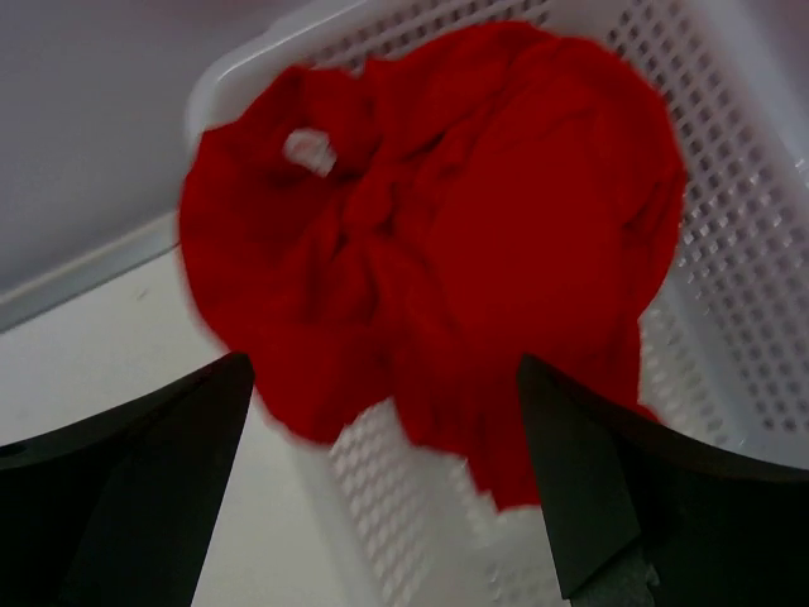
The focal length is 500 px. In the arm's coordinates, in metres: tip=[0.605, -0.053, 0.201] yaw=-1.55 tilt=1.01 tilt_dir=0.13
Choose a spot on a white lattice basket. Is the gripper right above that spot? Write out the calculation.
White lattice basket: pixel (745, 277)
Going straight down, the gripper lands at: (435, 367)
Offset right in the picture ≈ 0.165 m
Offset up in the picture ≈ 0.049 m
Picture right, in the arm's axes = (cos(yaw), sin(yaw)) = (cos(-1.55), sin(-1.55)) = (0.021, -1.000)
Picture up, in the arm's axes = (-sin(yaw), cos(yaw)) = (1.000, 0.021)
Move = offset right * picture right + offset up * picture up = 0.165 * (0.021, -1.000) + 0.049 * (1.000, 0.021) = (0.052, -0.164) m
Goal = tip + move = (0.605, -0.053) + (0.052, -0.164) = (0.657, -0.217) m
Length of the move = sqrt(0.052^2 + (-0.164)^2) = 0.172 m
Lined up (within 0.02 m)? 0.172 >= 0.02, so no
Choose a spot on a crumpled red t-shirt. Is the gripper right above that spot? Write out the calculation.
Crumpled red t-shirt: pixel (431, 239)
Going straight down, the gripper lands at: (435, 367)
Offset right in the picture ≈ -0.001 m
Offset up in the picture ≈ 0.072 m
Picture right, in the arm's axes = (cos(yaw), sin(yaw)) = (cos(-1.55), sin(-1.55)) = (0.021, -1.000)
Picture up, in the arm's axes = (-sin(yaw), cos(yaw)) = (1.000, 0.021)
Move = offset right * picture right + offset up * picture up = -0.001 * (0.021, -1.000) + 0.072 * (1.000, 0.021) = (0.072, 0.003) m
Goal = tip + move = (0.605, -0.053) + (0.072, 0.003) = (0.677, -0.050) m
Length of the move = sqrt(0.072^2 + 0.003^2) = 0.072 m
Lined up (within 0.02 m)? 0.072 >= 0.02, so no
